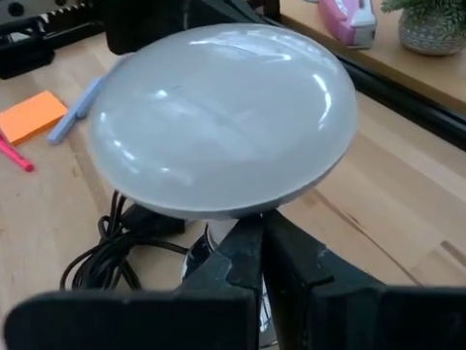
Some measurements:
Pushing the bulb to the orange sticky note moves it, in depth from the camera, farther
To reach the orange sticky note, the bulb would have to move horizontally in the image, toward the left.
